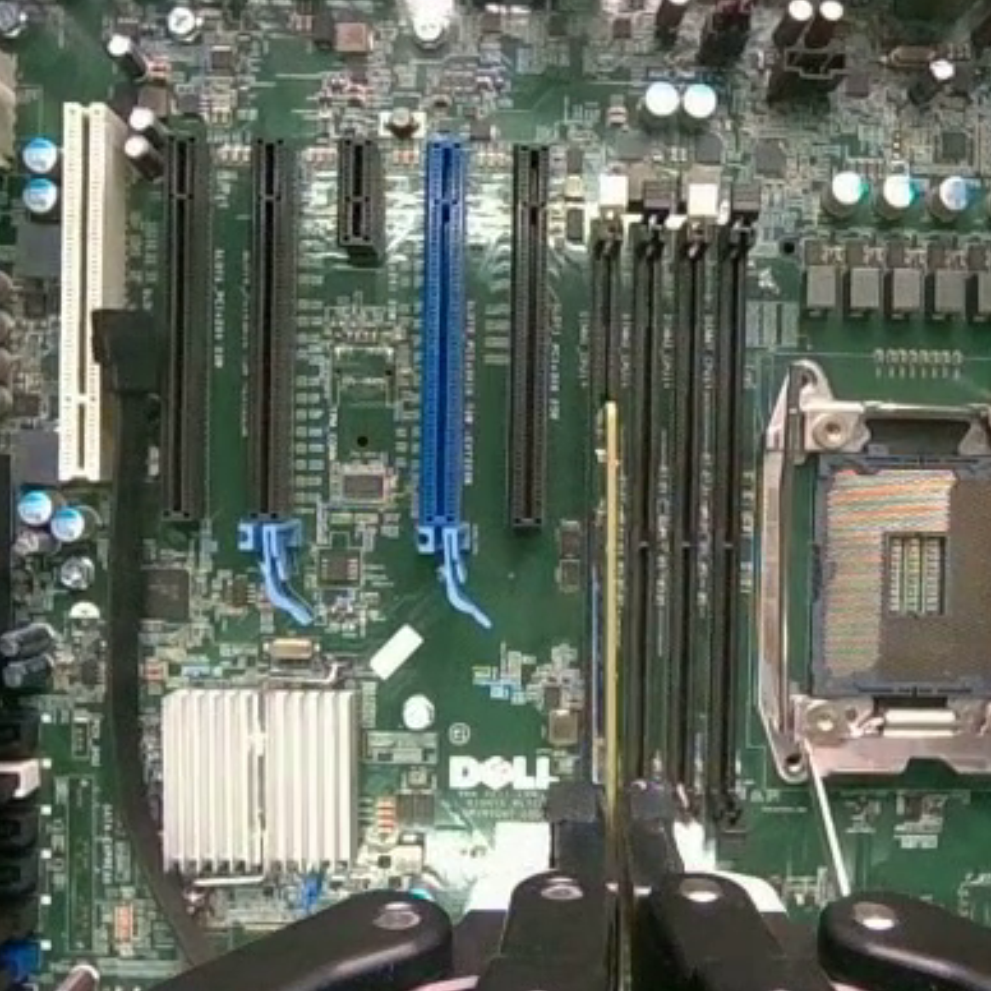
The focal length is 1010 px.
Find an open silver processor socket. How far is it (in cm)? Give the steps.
Location: (925, 565)
Edges: (911, 407), (911, 762)
Size in pixels = 762 - 407 = 355 px
Actual size ≈ 8.6 cm
Distance = focal length * actual size / size in pixels = 1010 * 8.6 / 355 = 24.5 cm
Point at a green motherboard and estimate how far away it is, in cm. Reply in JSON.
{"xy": [386, 386], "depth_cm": 24.4}
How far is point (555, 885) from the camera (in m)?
0.112
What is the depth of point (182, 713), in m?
0.236
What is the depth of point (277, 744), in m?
0.237
